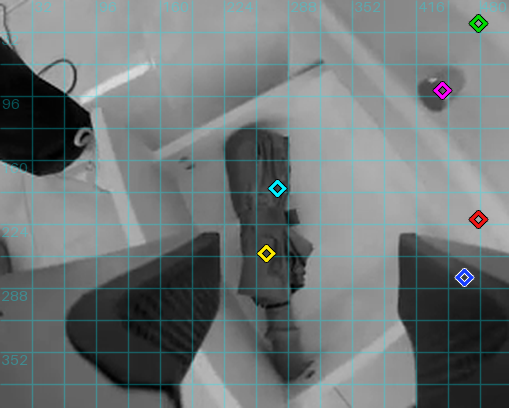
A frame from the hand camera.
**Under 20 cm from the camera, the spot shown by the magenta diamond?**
yes

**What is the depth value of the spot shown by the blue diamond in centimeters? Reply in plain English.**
Around 5.8 cm.

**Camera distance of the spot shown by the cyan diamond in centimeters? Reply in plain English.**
About 34.9 cm from the camera.

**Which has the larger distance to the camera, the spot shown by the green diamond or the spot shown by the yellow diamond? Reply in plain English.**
The spot shown by the yellow diamond is further away.

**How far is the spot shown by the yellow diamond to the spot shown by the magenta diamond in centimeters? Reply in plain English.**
Around 25.6 cm.

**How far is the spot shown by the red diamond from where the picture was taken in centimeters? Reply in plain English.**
17.4 cm.

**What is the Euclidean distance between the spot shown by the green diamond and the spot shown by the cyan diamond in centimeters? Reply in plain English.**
28.1 cm

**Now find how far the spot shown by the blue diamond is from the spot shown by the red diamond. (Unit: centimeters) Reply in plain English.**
I'd say 16.5 cm.

